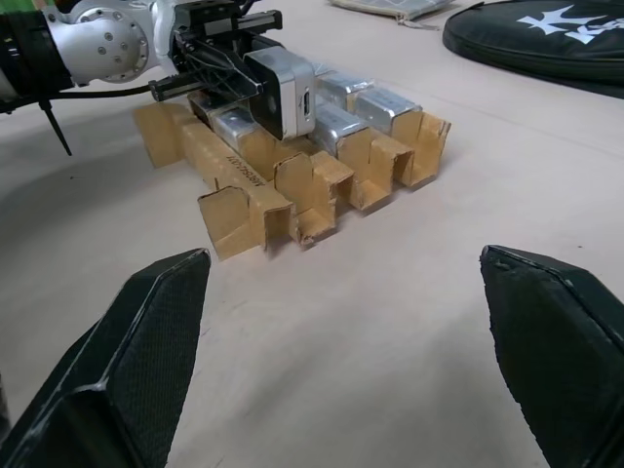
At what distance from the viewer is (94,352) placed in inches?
2.31

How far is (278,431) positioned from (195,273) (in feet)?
0.31

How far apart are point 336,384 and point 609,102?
361mm

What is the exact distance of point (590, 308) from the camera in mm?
63

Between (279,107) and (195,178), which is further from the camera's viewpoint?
(195,178)

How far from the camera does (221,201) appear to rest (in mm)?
204

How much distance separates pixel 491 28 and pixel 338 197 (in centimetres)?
34.5

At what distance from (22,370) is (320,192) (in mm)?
179

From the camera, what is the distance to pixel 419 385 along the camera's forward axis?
161 millimetres

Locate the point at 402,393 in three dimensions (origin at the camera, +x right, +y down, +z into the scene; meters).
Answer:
(0.040, 0.069, 0.160)

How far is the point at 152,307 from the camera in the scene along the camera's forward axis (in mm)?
68

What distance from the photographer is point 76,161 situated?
33.6 cm

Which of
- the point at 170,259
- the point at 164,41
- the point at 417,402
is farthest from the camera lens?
the point at 164,41

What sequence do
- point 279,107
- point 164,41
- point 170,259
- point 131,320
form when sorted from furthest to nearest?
point 164,41
point 279,107
point 170,259
point 131,320

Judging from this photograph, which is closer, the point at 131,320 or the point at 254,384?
the point at 131,320

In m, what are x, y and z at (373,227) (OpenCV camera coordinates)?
(0.043, -0.001, 0.242)

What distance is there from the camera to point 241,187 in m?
0.22

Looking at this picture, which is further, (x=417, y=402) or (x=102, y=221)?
(x=102, y=221)

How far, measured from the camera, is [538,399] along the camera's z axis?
0.241 ft

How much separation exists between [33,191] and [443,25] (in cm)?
53.9

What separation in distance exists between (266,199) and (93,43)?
199 millimetres

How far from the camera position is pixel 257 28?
0.27 metres

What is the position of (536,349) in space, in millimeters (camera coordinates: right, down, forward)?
(45, 24, 74)
